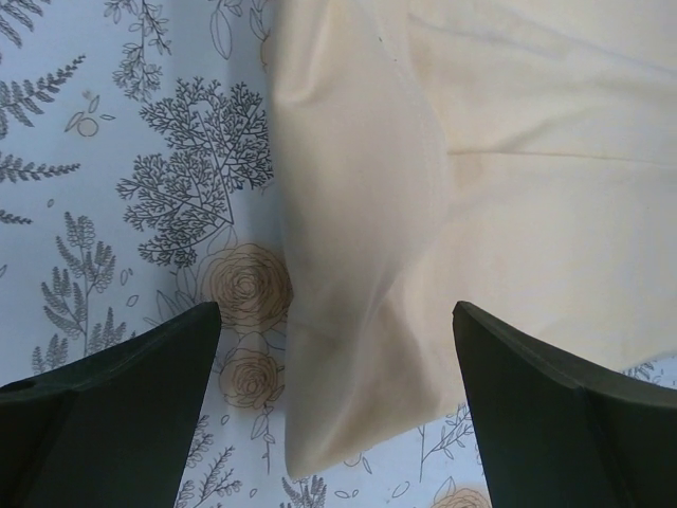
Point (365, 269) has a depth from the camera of 6.3 inches.
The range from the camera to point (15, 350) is 6.3 inches.
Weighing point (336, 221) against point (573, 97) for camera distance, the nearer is point (336, 221).
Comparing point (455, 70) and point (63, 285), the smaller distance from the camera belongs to point (63, 285).
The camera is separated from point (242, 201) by 7.2 inches.
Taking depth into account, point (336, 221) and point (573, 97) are 6.8 inches apart.
